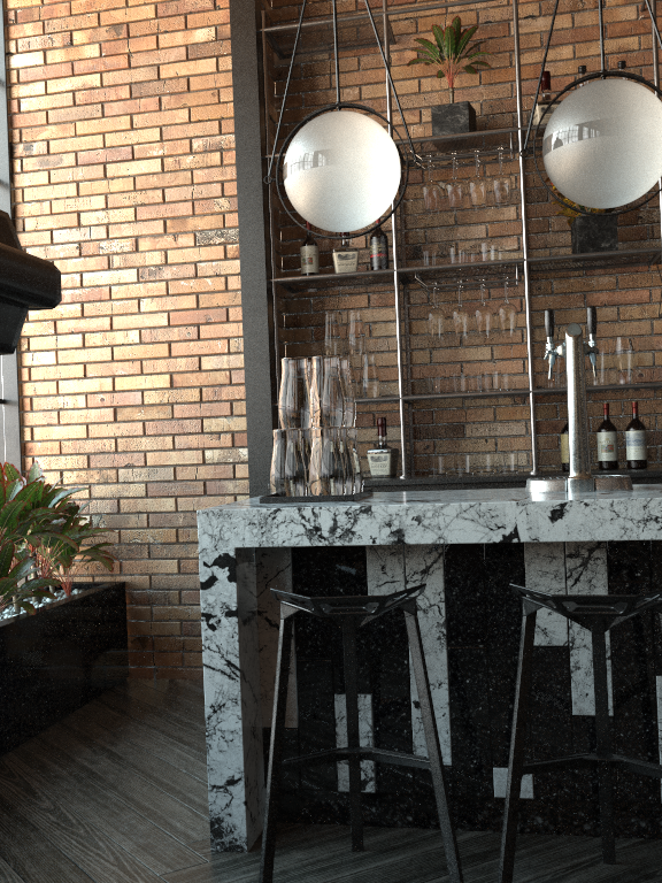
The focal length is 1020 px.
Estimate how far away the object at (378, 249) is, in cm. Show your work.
Edge pixels: (379, 220), (382, 270)
Real size ≈ 23.0 cm
Size in pixels = √((382 - 379)² + (270 - 220)²) = 50 px
Distance from the camera = focal length · real size / size in pixels = 1020 · 23.0 / 50 = 469.2 cm
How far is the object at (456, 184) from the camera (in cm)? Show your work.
Edge pixels: (451, 152), (459, 208)
Real size ≈ 25.1 cm
Size in pixels = √((459 - 451)² + (208 - 152)²) = 57 px
Distance from the camera = focal length · real size / size in pixels = 1020 · 25.1 / 57 = 449.2 cm
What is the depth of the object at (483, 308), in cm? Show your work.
Edge pixels: (484, 280), (484, 336)
Real size ≈ 24.7 cm
Size in pixels = 336 - 280 = 56 px
Distance from the camera = focal length · real size / size in pixels = 1020 · 24.7 / 56 = 449.9 cm
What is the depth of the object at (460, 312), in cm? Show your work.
Edge pixels: (461, 280), (461, 342)
Real size ≈ 27.7 cm
Size in pixels = 342 - 280 = 62 px
Distance from the camera = focal length · real size / size in pixels = 1020 · 27.7 / 62 = 455.7 cm
